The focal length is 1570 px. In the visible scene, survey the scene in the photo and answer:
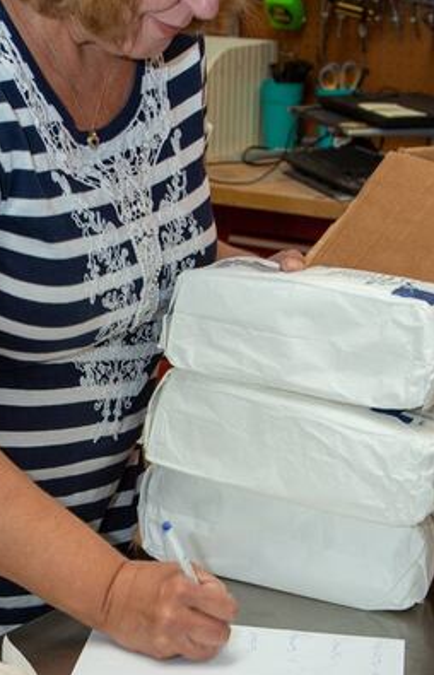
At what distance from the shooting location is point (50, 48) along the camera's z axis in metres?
1.36

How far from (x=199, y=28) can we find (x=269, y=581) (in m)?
0.53

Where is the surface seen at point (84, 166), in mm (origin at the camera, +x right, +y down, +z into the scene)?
(-116, -149, 1391)

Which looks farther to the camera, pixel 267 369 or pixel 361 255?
pixel 361 255

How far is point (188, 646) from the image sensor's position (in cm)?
128

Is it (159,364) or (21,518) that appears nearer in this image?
(21,518)

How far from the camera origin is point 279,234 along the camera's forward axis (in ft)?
10.5

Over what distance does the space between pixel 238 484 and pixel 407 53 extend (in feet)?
7.31

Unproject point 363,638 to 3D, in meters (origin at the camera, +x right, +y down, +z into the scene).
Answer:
(0.13, 0.26, 1.36)

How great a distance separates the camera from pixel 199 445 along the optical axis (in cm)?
146

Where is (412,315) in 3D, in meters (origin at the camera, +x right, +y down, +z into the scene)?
(0.17, -0.02, 1.35)

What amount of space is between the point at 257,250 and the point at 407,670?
179 cm

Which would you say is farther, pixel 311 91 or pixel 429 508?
pixel 311 91

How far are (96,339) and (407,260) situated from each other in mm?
386

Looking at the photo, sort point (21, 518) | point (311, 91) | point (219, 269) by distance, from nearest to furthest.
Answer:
point (21, 518) → point (219, 269) → point (311, 91)

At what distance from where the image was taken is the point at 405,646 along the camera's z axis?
1361 millimetres

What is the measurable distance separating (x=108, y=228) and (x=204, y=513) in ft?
0.92

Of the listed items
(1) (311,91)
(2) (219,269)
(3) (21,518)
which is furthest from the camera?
(1) (311,91)

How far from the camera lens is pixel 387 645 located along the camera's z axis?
4.45ft

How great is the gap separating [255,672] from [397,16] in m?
2.42

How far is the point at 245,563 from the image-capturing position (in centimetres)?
146

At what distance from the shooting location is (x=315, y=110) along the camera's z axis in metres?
3.36

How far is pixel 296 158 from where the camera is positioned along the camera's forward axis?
10.4 feet
